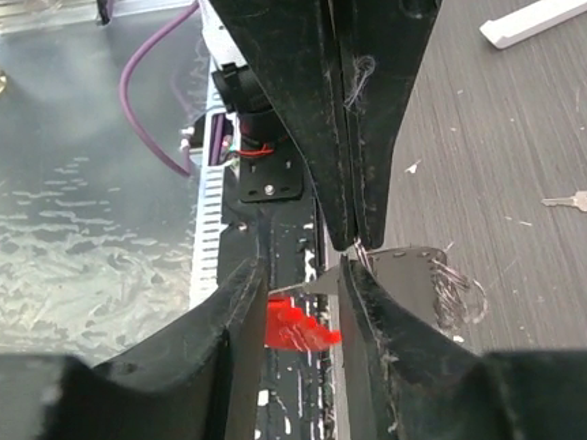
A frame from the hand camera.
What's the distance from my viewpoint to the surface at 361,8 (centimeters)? Roughly 9.0 centimeters from the viewpoint.
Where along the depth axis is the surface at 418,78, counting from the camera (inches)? It's 25.0 inches away.
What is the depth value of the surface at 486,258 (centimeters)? Looks like 50.9 centimeters.
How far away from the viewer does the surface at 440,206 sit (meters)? The surface at 440,206 sits about 0.546 meters away.
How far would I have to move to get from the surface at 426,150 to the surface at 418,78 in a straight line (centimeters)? Around 10.8 centimeters, point to point.
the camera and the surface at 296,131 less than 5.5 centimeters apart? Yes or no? no
